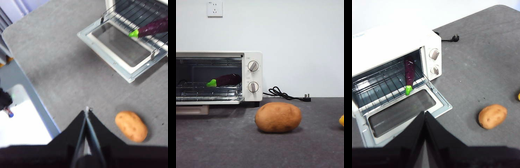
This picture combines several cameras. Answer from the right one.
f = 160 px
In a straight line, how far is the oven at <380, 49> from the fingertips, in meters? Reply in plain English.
The straight-line distance between the gripper tips and the oven at <380, 49> is 0.410 m.
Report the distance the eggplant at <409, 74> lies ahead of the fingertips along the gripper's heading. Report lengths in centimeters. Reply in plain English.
Only counting the approach direction, the eggplant at <409, 74> is forward of the fingertip plane by 40.2 cm.
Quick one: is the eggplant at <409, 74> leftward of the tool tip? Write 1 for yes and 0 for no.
1
